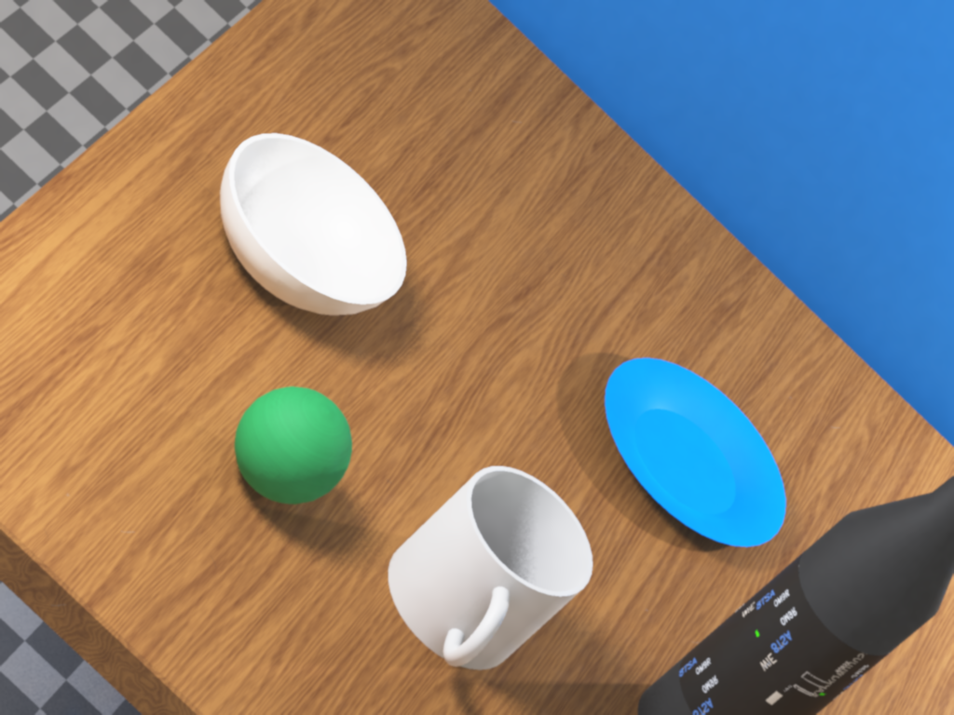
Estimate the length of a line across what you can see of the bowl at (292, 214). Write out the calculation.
True span ≈ 12.7 cm
Edge pixels: (230, 158), (385, 299)
Span in pixels = √((385 − 230)² + (299 − 158)²) = 210 px
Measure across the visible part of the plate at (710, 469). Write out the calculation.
True span ≈ 14.7 cm
Edge pixels: (618, 366), (771, 537)
Span in pixels = √((771 − 618)² + (537 − 366)²) = 229 px
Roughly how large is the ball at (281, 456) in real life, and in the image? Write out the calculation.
True span ≈ 6.5 cm
Edge pixels: (252, 486), (334, 404)
Span in pixels = √((334 − 252)² + (486 − 404)²) = 116 px
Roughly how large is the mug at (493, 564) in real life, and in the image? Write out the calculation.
True span ≈ 11.8 cm
Edge pixels: (418, 638), (561, 500)
Span in pixels = √((561 − 418)² + (638 − 500)²) = 199 px
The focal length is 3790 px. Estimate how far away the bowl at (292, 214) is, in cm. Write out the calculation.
Depth = focal length × true span / span in pixels = 3790 × 12.7 / 210 = 229.2 cm
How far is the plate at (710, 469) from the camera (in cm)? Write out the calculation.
Depth = focal length × true span / span in pixels = 3790 × 14.7 / 229 = 243.3 cm
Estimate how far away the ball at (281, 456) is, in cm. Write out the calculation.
Depth = focal length × true span / span in pixels = 3790 × 6.5 / 116 = 212.4 cm
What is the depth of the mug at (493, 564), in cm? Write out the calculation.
Depth = focal length × true span / span in pixels = 3790 × 11.8 / 199 = 224.7 cm
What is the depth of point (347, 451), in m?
2.133
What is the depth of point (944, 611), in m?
2.518
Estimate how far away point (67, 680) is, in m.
3.016
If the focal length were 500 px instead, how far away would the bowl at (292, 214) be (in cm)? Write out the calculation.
Depth = focal length × true span / span in pixels = 500 × 12.7 / 210 = 30.2 cm
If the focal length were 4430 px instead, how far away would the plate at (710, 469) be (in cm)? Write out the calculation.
Depth = focal length × true span / span in pixels = 4430 × 14.7 / 229 = 284.4 cm
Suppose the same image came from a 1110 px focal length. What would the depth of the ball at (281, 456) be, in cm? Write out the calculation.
Depth = focal length × true span / span in pixels = 1110 × 6.5 / 116 = 62.2 cm
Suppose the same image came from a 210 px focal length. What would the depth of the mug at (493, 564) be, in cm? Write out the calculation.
Depth = focal length × true span / span in pixels = 210 × 11.8 / 199 = 12.5 cm
